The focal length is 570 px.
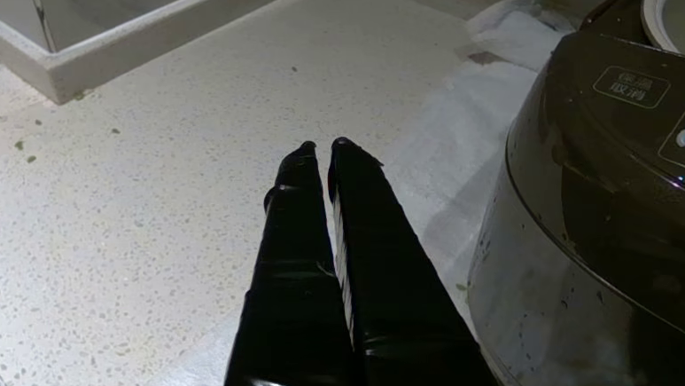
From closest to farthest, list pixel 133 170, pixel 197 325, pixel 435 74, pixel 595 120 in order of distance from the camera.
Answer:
pixel 595 120, pixel 197 325, pixel 133 170, pixel 435 74

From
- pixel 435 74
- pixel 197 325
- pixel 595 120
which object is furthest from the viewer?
pixel 435 74

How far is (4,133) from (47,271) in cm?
18.1

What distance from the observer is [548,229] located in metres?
0.229

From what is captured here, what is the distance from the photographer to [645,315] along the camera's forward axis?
0.204m

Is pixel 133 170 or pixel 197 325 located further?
pixel 133 170

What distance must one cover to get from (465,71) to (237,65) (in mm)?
233

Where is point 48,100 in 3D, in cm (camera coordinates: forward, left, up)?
(53.2, 28.7, 8.9)

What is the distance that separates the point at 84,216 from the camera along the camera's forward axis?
1.406 feet

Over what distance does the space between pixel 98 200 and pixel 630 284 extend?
0.378 meters

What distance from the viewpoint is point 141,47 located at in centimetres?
57.8

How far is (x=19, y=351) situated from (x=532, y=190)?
12.43 inches

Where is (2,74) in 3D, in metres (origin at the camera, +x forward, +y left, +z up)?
(0.560, 0.353, 0.122)

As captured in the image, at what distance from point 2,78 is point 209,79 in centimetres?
21.4

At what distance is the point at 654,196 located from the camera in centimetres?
18.9

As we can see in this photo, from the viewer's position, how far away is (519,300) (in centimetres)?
26.1

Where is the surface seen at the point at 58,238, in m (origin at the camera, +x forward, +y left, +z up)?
(0.412, 0.213, -0.034)

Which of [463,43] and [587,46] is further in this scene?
[463,43]

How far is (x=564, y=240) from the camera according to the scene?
22.0 cm

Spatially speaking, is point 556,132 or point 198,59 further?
point 198,59

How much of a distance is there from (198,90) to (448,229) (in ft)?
0.930

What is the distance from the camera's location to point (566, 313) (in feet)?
0.774

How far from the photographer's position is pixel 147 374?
1.112 ft
